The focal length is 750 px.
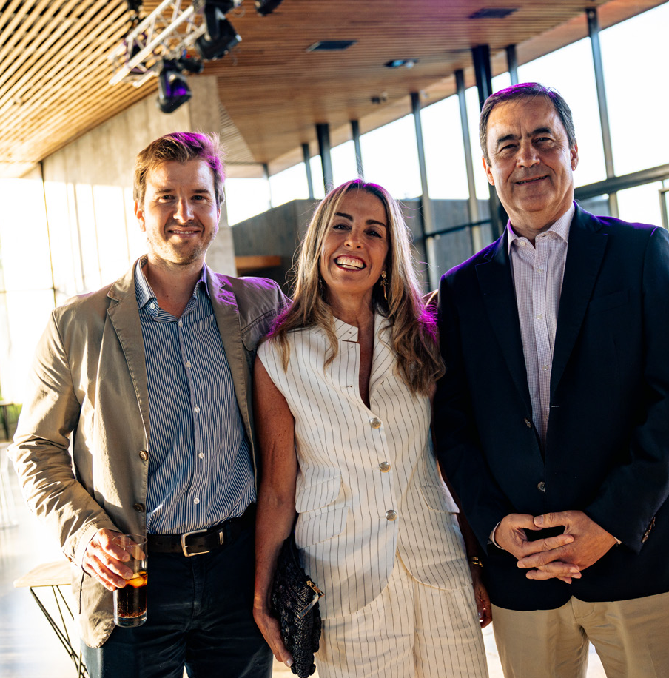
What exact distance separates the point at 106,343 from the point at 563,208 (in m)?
1.29

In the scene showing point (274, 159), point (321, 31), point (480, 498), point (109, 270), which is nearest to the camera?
point (480, 498)

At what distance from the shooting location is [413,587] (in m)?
1.95

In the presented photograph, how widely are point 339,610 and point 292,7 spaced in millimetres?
7453

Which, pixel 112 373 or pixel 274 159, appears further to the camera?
pixel 274 159

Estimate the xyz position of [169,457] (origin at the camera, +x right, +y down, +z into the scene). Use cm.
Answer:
(-45, 32, 205)

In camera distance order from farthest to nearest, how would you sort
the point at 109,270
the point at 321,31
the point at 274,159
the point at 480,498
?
the point at 274,159
the point at 109,270
the point at 321,31
the point at 480,498

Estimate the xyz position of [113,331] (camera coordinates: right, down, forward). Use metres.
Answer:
(-0.61, -0.02, 2.08)

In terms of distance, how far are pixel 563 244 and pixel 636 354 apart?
1.17ft

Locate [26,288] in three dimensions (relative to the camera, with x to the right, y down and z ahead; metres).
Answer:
(-6.75, -1.11, 16.54)

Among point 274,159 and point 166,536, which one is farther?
point 274,159

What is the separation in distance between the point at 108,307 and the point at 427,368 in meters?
0.91

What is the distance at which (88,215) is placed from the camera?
44.2 ft

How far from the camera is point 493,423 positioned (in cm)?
195

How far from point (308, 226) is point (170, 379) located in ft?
1.93

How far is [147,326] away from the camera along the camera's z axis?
2.13m

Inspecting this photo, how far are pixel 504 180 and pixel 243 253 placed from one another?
1302 cm

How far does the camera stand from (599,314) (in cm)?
185

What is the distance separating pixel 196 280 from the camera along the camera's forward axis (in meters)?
2.25

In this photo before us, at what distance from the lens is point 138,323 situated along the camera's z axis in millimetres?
2091

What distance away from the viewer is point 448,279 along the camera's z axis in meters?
2.20

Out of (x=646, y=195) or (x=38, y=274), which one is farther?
(x=38, y=274)

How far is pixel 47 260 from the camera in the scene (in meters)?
16.1
